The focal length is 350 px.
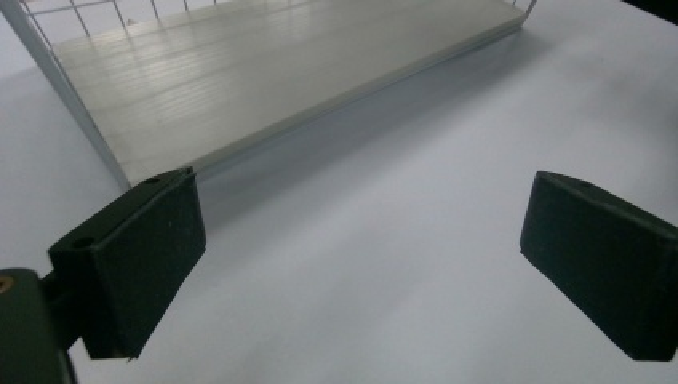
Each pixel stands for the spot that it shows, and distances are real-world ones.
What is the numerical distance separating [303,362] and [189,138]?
0.456 feet

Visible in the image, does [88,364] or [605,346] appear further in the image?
[605,346]

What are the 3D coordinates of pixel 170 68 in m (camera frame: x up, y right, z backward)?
(0.086, -0.117, -0.240)

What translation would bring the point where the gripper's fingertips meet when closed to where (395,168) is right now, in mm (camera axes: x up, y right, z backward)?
(17, 27, -117)

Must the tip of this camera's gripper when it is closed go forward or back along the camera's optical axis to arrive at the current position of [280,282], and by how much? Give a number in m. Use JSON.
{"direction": "forward", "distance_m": 0.063}

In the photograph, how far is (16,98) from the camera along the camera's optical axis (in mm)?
226

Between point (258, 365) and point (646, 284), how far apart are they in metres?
0.140

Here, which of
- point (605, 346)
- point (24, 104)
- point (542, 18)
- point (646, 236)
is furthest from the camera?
point (542, 18)

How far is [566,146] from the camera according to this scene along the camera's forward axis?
0.261 m

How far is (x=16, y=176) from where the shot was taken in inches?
7.58

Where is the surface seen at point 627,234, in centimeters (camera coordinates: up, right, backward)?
(-0.8, 5.6, -6.7)

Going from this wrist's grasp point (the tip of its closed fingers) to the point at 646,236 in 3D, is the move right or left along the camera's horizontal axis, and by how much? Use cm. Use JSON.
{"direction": "right", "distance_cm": 4.7}

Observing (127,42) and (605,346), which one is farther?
(127,42)

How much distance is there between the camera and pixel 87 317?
0.191ft

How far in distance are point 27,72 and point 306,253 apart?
23.8 cm

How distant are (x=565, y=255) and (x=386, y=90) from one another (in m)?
0.217

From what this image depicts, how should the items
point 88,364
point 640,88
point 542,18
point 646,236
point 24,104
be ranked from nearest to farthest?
point 646,236
point 88,364
point 24,104
point 640,88
point 542,18

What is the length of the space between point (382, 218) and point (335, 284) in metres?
0.050

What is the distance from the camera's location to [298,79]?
0.811ft

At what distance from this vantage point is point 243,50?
26.1cm

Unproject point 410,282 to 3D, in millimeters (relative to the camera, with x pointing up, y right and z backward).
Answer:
(-47, 37, -182)

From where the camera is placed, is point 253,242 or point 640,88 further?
point 640,88

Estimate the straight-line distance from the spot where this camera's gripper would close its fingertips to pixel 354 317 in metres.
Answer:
0.081

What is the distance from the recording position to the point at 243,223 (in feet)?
0.630

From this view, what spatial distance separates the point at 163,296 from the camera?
73 millimetres

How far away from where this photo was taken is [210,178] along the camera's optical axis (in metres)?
0.207

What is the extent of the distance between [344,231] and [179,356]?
99 millimetres
